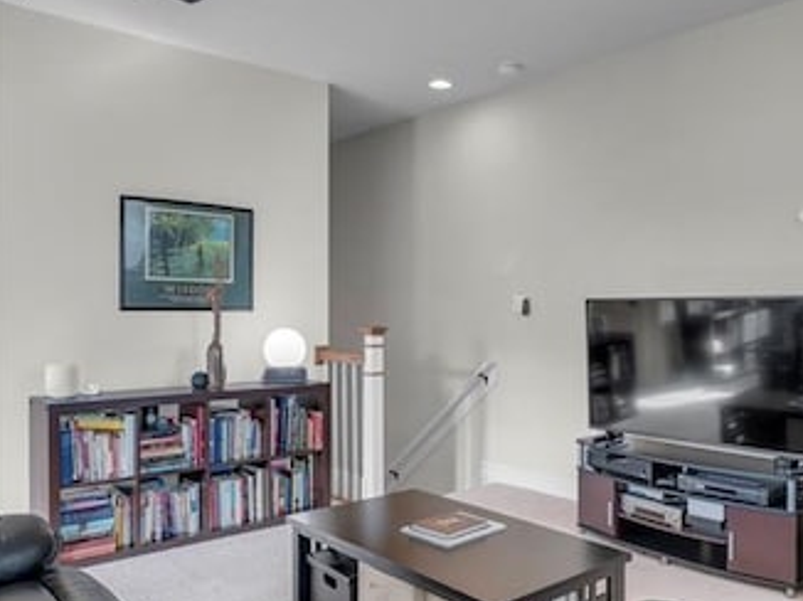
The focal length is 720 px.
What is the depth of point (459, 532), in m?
2.407
